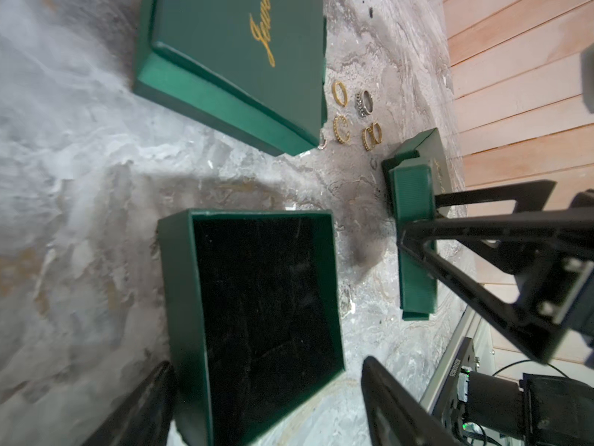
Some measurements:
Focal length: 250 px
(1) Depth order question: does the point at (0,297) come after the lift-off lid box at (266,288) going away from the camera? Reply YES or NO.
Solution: NO
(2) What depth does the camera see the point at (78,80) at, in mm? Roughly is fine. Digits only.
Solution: 82
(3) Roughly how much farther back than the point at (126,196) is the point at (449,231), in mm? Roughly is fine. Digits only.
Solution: 55
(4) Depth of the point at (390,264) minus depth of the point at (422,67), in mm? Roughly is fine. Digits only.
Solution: -139
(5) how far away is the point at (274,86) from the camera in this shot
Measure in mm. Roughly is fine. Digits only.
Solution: 106
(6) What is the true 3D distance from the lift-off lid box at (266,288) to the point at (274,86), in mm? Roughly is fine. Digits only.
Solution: 89
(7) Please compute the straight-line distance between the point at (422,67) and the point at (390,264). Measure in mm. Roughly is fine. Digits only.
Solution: 304
